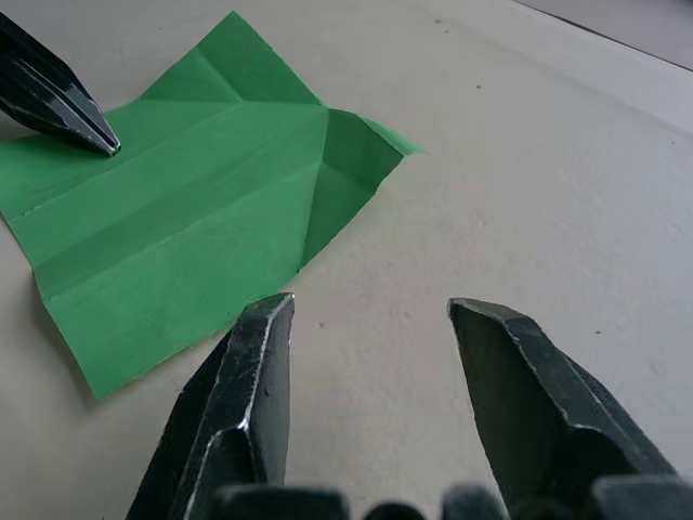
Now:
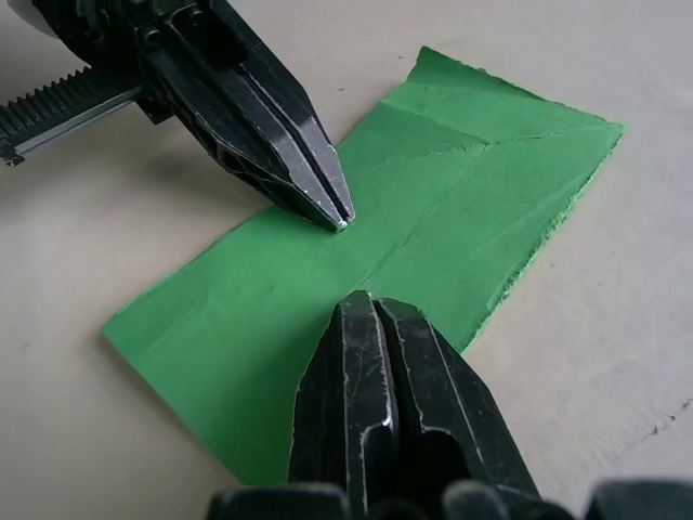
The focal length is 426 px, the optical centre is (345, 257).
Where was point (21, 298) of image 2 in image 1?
out of view
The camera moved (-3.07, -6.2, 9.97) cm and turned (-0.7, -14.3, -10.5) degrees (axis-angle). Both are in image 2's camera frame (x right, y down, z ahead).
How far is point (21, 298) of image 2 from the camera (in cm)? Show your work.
Same point in image 1: out of view, so can't triangulate
Estimated depth ≈ 12.1 cm
